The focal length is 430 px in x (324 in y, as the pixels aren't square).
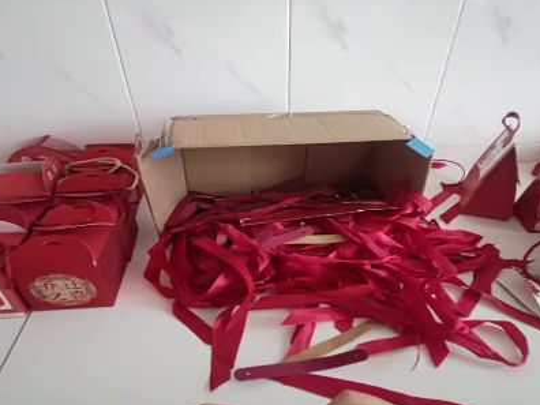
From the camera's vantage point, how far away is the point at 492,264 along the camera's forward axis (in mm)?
566

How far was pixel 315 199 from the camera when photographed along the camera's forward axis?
61.7cm

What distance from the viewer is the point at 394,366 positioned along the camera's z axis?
422 mm

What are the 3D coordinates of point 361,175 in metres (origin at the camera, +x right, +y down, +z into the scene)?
(0.143, -0.055, 0.678)

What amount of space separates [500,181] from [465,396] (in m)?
0.407

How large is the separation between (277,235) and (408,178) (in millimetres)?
204

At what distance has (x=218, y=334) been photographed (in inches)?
18.22

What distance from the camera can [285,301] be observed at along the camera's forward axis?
0.500m

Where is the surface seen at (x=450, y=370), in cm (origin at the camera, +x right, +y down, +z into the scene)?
(17.7, 21.8, 42.2)

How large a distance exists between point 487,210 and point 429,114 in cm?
24.0

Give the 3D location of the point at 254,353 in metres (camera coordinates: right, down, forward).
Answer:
(-0.016, 0.204, 0.440)

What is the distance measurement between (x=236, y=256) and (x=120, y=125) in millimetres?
401

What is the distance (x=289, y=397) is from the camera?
0.404 metres

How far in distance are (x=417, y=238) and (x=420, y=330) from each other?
0.157 metres

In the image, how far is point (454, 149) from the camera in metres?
0.793

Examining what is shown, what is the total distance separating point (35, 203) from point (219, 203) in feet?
0.810

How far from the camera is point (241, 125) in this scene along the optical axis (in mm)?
526

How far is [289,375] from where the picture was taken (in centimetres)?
41.9
